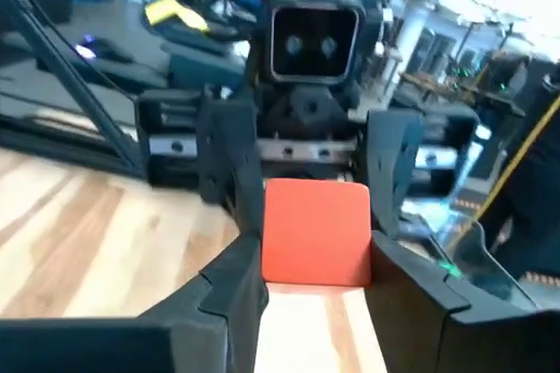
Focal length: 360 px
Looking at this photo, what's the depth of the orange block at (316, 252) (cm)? About 10.0 centimetres from the camera.
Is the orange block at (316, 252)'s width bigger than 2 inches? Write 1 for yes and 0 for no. 0
